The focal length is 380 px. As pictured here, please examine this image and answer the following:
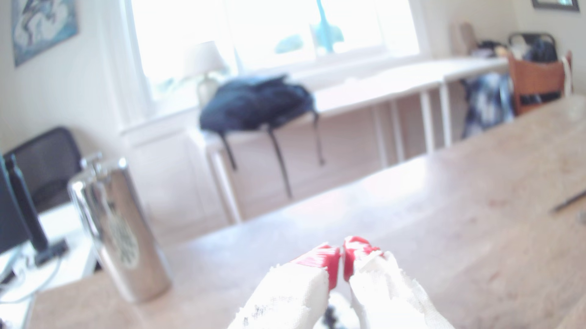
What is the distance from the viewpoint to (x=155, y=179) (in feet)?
6.121

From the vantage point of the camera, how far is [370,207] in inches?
21.58

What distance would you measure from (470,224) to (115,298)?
0.501 m

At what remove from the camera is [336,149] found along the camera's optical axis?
7.117 ft

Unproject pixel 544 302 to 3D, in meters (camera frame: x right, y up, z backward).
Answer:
(0.246, -0.136, -0.290)

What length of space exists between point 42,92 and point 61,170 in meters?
0.446

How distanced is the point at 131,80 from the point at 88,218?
4.996ft

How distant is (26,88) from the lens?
1393 millimetres

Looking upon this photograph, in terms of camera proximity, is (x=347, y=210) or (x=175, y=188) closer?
(x=347, y=210)

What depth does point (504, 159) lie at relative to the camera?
1.939 feet

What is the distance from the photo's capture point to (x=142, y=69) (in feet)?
5.500

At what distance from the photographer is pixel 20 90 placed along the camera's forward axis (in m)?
1.375

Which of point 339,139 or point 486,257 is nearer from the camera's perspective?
point 486,257

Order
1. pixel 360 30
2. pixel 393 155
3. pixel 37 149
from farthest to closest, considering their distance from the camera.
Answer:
pixel 393 155 → pixel 360 30 → pixel 37 149

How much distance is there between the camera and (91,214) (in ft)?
1.233

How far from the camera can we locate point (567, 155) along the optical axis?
54.1 centimetres

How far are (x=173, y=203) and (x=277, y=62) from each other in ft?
3.102

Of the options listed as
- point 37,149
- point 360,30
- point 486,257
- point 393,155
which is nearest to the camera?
point 486,257

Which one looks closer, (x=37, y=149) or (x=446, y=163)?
(x=446, y=163)

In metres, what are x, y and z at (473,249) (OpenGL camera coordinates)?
(0.198, -0.093, -0.405)

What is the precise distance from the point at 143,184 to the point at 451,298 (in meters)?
1.816

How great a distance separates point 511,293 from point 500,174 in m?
0.277

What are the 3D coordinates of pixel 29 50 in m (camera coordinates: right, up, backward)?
(-1.495, 0.658, -1.326)
